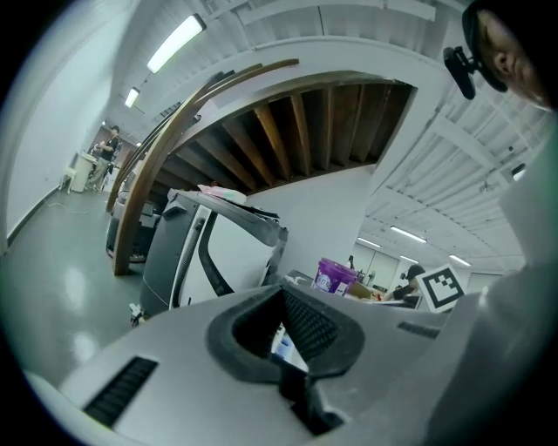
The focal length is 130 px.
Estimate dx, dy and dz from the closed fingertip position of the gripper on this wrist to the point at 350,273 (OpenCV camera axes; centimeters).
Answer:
(25.4, 13.8, 32.2)

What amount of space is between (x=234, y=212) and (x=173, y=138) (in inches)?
43.20

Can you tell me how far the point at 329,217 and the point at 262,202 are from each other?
967mm

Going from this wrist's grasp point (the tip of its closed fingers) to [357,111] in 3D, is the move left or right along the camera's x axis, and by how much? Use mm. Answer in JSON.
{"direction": "right", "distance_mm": 671}

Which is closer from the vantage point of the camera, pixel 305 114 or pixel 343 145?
pixel 305 114

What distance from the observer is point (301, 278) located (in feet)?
2.192

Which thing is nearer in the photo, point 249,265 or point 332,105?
point 249,265

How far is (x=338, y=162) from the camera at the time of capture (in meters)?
1.659

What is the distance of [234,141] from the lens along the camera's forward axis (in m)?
1.036

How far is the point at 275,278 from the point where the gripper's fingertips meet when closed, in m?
1.597

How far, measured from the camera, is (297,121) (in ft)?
3.051

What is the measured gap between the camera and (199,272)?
510 millimetres

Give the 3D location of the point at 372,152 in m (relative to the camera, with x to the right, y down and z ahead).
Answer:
(1.283, -0.959, 1.473)

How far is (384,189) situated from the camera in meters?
2.084

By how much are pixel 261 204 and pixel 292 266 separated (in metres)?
0.993

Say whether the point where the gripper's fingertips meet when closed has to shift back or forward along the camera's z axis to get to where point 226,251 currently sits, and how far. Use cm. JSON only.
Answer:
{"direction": "forward", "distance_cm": 42.9}

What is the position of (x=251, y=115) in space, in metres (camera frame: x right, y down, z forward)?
(-0.217, -0.815, 0.840)

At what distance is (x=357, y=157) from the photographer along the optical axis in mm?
1560

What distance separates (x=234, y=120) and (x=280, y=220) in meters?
1.292

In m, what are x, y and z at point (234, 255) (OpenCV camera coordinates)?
(-0.198, 0.150, 0.543)

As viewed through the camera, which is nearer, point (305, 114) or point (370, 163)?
point (305, 114)

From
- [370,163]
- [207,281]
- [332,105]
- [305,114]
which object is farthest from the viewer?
[370,163]

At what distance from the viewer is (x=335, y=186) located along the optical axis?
1697 millimetres

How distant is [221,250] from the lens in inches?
21.10

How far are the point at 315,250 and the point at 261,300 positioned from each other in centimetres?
163.7

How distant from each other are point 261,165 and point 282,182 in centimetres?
49.0

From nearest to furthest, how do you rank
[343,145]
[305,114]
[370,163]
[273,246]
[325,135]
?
[273,246] → [305,114] → [325,135] → [343,145] → [370,163]
